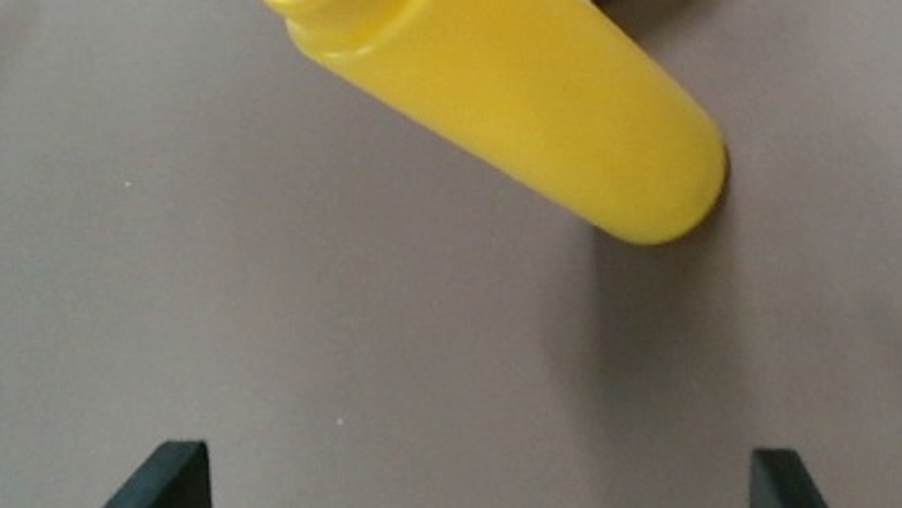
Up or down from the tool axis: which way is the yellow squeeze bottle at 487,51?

The gripper should go up.

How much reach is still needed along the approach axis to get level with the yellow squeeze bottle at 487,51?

26 mm ahead.

